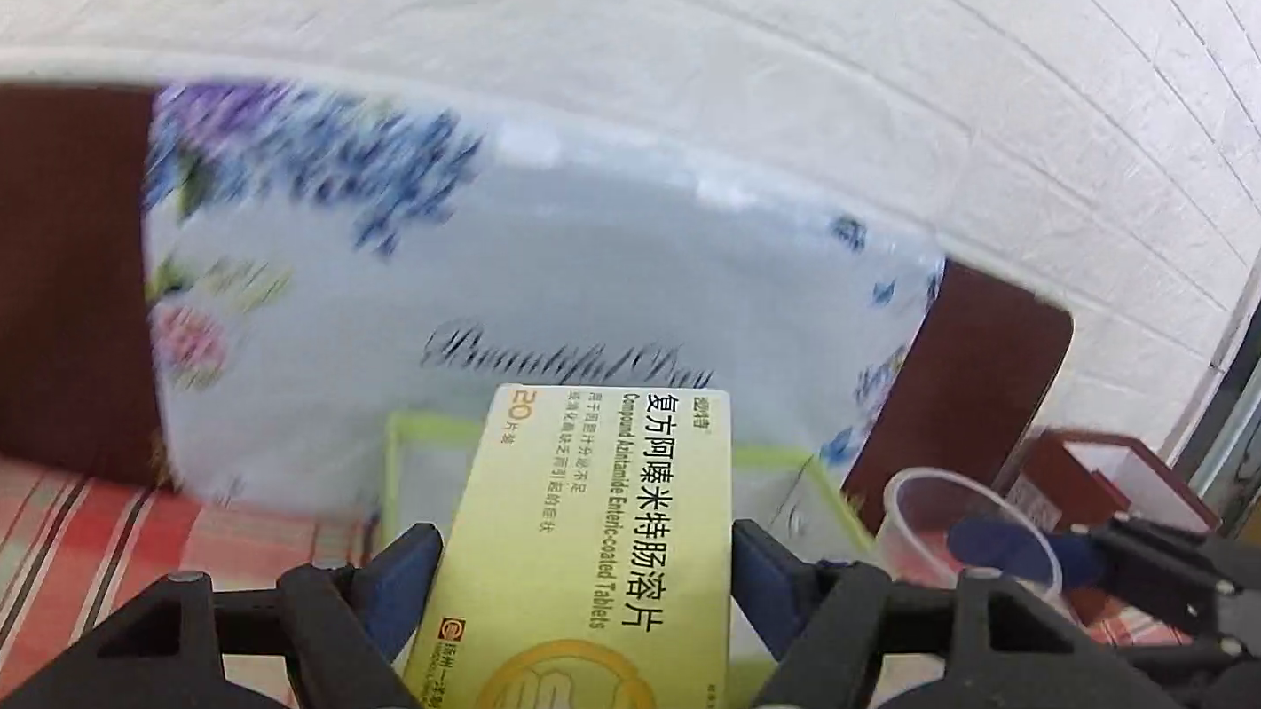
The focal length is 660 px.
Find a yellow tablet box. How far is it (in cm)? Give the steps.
Pixel: (594, 554)
Edges: (441, 557), (729, 563)
Size in the image = √((729 - 441)² + (563 - 557)²) = 288 px
Real size ≈ 5.8 cm
Distance from the camera = focal length · real size / size in the image = 660 · 5.8 / 288 = 13.3 cm
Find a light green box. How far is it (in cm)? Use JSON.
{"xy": [807, 472], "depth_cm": 42.6}
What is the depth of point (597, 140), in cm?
32.5
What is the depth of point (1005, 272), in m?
0.44
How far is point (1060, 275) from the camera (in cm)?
46.0
